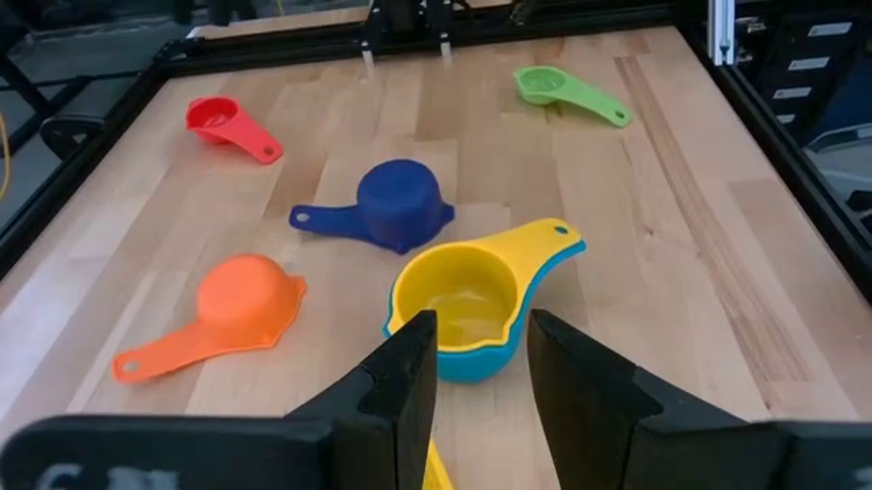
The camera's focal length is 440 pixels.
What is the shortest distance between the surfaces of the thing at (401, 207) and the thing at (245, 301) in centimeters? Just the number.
4.8
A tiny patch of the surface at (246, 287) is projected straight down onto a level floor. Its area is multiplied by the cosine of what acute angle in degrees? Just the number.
8
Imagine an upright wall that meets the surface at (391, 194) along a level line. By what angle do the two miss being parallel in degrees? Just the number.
81
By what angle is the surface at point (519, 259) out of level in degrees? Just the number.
13
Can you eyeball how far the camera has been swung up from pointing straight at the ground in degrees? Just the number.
42
